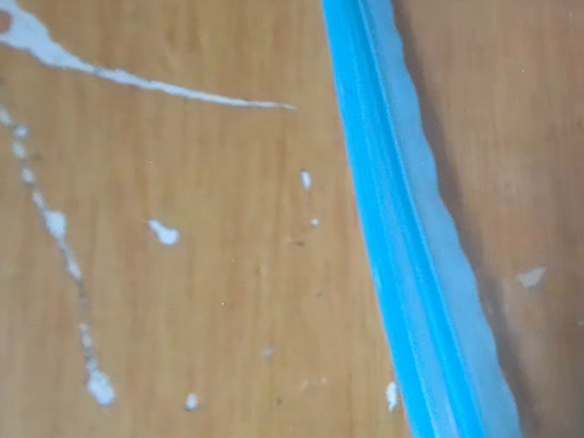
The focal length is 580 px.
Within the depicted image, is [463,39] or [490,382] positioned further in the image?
[463,39]

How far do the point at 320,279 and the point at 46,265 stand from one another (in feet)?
0.14

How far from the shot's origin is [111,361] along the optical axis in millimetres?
109

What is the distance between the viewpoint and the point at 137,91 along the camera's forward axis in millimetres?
121

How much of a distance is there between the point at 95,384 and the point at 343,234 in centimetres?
4.6

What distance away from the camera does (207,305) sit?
0.366ft

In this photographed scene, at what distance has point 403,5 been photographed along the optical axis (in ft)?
0.41

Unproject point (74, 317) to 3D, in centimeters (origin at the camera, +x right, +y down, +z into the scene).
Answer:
(-3.2, 1.5, 11.1)

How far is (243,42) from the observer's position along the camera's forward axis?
124mm

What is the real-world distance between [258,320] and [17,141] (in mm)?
46

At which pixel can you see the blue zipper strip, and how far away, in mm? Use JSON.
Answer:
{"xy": [395, 200], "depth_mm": 111}

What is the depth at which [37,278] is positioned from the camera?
11.2cm

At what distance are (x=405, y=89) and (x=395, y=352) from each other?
0.166ft

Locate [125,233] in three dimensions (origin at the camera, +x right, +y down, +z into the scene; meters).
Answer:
(-0.026, 0.003, 0.114)

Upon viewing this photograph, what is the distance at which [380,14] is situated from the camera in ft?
0.41

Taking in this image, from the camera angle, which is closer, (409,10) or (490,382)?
(490,382)

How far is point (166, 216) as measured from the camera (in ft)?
0.38
